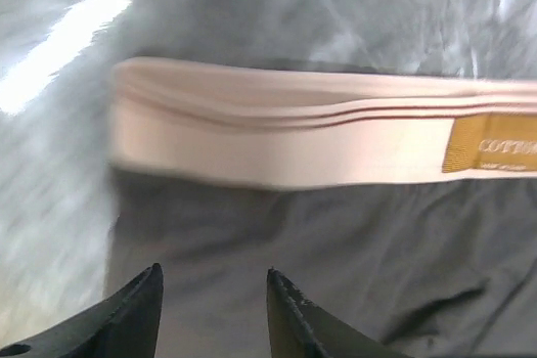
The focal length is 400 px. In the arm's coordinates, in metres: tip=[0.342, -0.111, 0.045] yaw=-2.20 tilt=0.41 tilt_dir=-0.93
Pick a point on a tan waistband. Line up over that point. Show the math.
Tan waistband: pixel (218, 124)
Where the gripper would land: (208, 235)
Offset right in the picture ~ 0.005 m
Offset up in the picture ~ 0.049 m
Picture right, in the arm's axes = (cos(yaw), sin(yaw)) = (cos(-2.20), sin(-2.20)) = (-0.589, -0.808)
Picture up, in the arm's axes = (-sin(yaw), cos(yaw)) = (0.808, -0.589)
Move = offset right * picture right + offset up * picture up = 0.005 * (-0.589, -0.808) + 0.049 * (0.808, -0.589) = (0.037, -0.033) m
Goal = tip + move = (0.342, -0.111) + (0.037, -0.033) = (0.379, -0.144) m
Length of the move = sqrt(0.037**2 + (-0.033)**2) = 0.050 m
Lined up before moving (within 0.02 m)? 0.050 >= 0.02, so no
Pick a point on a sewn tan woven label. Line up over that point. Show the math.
Sewn tan woven label: pixel (489, 141)
Where the gripper would land: (208, 235)
Offset right in the picture ~ 0.119 m
Offset up in the picture ~ 0.040 m
Picture right, in the arm's axes = (cos(yaw), sin(yaw)) = (cos(-2.20), sin(-2.20)) = (-0.589, -0.808)
Picture up, in the arm's axes = (-sin(yaw), cos(yaw)) = (0.808, -0.589)
Move = offset right * picture right + offset up * picture up = 0.119 * (-0.589, -0.808) + 0.040 * (0.808, -0.589) = (-0.038, -0.120) m
Goal = tip + move = (0.342, -0.111) + (-0.038, -0.120) = (0.304, -0.231) m
Length of the move = sqrt((-0.038)**2 + (-0.120)**2) = 0.126 m
Lined up before moving (within 0.02 m)? 0.126 >= 0.02, so no
